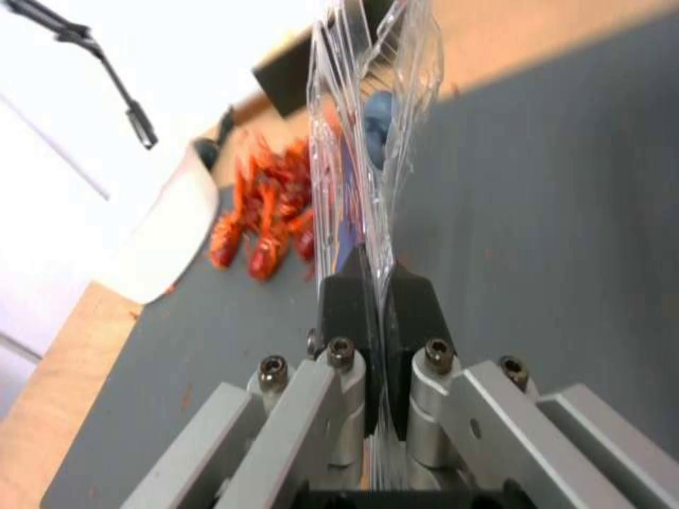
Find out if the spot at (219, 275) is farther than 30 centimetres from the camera yep
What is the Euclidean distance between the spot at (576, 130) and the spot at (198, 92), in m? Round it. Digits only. 0.71
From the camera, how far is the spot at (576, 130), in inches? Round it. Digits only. 10
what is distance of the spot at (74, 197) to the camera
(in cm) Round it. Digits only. 104
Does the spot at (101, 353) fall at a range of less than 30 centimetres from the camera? nope
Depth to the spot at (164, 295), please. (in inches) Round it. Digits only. 20
